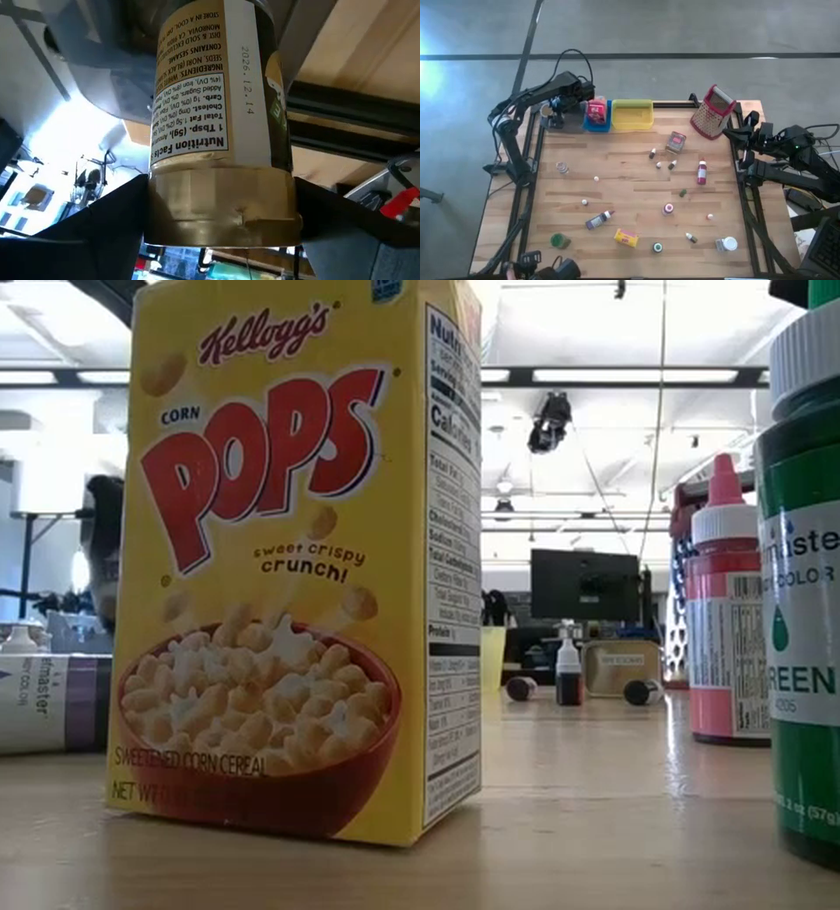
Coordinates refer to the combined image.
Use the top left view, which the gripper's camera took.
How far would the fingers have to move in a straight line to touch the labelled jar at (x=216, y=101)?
Approximately 39 millimetres.

